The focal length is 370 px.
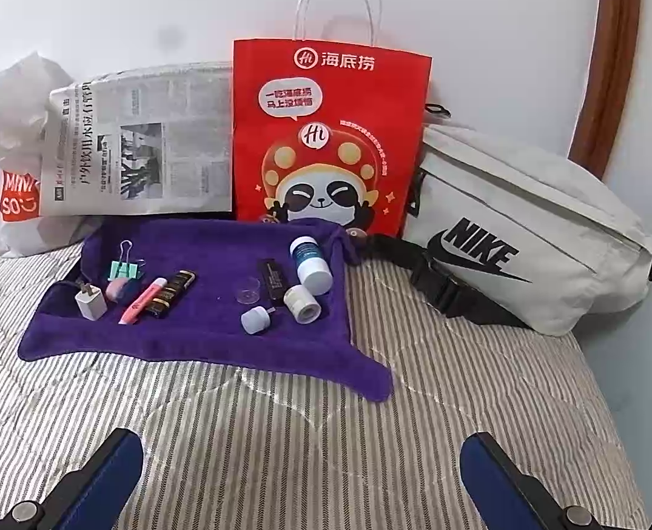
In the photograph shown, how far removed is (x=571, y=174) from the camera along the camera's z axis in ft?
1.14

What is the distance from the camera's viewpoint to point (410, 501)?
0.783 ft

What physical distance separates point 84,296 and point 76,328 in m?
0.05

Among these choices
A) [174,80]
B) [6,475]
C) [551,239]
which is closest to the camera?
[6,475]

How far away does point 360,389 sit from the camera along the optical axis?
1.035ft

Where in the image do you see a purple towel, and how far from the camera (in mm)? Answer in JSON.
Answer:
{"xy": [185, 347], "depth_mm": 318}

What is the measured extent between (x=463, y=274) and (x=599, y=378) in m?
0.32

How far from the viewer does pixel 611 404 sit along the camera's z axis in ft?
1.45

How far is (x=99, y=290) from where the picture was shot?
35.7 cm

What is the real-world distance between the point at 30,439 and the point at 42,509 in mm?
290

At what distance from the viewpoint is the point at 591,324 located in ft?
1.59

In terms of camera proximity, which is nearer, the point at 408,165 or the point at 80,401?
the point at 80,401

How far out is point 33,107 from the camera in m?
0.35

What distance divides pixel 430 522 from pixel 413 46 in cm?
54.6

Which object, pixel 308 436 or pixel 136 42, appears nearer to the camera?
pixel 308 436

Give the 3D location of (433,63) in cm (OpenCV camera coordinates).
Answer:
(15.4, -29.0, 45.9)

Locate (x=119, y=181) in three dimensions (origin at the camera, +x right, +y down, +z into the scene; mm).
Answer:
(-271, -122, 435)

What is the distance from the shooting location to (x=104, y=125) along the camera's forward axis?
408mm
